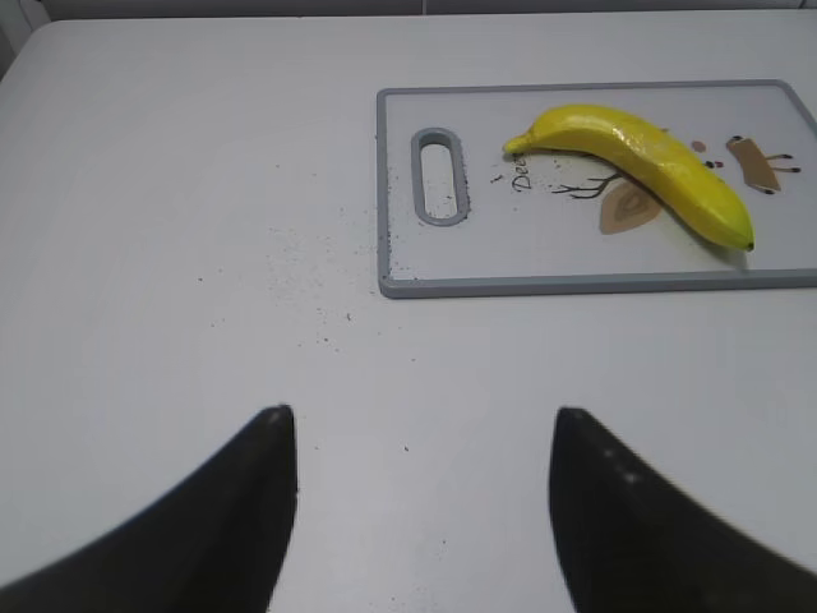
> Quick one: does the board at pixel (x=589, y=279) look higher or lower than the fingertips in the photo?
The board at pixel (x=589, y=279) is higher in the photo.
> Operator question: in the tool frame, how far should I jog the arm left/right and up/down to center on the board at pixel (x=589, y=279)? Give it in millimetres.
You'd move 113 mm to the right and 66 mm down.
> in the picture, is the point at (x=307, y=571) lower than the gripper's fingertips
Yes.
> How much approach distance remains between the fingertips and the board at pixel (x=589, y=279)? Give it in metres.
0.289 m.
